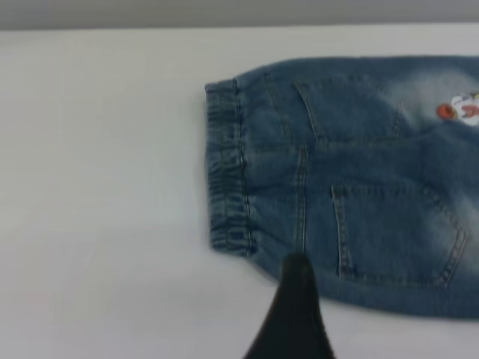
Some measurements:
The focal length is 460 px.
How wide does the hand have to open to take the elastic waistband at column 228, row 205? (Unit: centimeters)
roughly 4.3 centimeters
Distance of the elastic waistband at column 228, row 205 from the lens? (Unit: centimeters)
roughly 49.9 centimeters
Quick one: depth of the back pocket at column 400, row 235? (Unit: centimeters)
roughly 48.3 centimeters
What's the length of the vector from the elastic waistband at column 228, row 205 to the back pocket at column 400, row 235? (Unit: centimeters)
roughly 18.4 centimeters
